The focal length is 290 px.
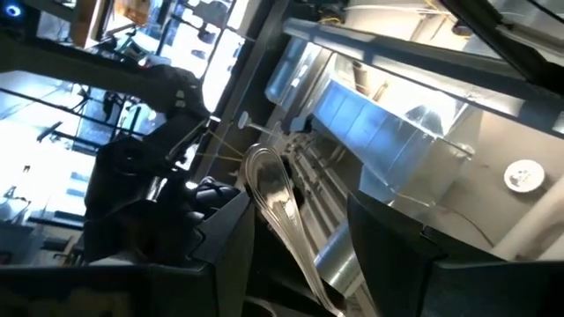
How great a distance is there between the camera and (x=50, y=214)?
356.1 centimetres

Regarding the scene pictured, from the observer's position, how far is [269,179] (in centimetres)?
21.0

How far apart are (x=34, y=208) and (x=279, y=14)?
13.809ft

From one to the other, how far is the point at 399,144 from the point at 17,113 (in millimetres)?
3627

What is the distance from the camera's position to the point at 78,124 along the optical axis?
12.984ft

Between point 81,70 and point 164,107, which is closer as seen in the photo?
point 81,70

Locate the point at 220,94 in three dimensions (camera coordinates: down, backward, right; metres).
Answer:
(-1.013, -4.652, -0.972)

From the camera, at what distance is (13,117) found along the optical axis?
9.329 ft

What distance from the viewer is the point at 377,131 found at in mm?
2227

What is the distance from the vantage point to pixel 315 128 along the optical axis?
3372 millimetres

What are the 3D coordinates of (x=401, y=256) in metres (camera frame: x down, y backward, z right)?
(0.025, -0.071, 0.030)

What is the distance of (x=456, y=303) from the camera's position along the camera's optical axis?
0.174 feet

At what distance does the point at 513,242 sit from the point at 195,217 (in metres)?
1.993

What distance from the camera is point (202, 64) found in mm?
4331

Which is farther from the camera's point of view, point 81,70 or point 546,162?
point 546,162

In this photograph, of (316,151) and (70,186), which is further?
(70,186)

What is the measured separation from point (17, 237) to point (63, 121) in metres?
1.796

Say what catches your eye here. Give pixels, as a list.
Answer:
- slim silver utensil [271,192]
